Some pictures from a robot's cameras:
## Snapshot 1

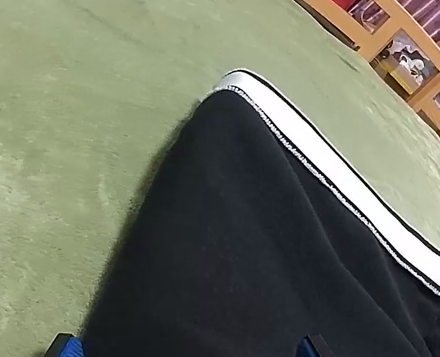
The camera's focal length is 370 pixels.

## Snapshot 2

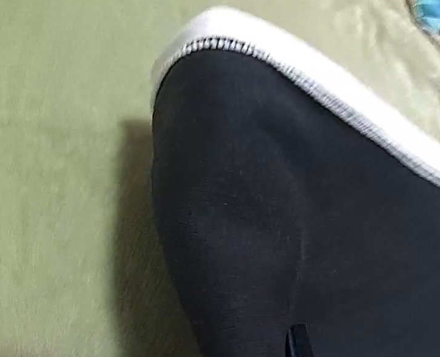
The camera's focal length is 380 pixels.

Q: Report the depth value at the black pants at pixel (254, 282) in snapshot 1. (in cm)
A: 17.0 centimetres
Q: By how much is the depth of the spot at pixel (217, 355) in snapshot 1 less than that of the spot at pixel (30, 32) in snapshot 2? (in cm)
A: 7.2 centimetres
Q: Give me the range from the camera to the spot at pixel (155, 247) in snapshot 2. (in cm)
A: 18.1 centimetres
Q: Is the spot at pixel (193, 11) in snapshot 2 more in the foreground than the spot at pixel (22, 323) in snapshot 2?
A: No
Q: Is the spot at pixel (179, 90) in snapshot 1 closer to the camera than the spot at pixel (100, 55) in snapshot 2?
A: No
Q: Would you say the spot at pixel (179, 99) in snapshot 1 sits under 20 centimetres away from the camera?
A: No
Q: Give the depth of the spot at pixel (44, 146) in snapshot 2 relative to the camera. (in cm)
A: 17.6 centimetres
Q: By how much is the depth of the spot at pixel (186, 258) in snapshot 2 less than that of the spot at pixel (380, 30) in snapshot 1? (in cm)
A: 98.1 centimetres
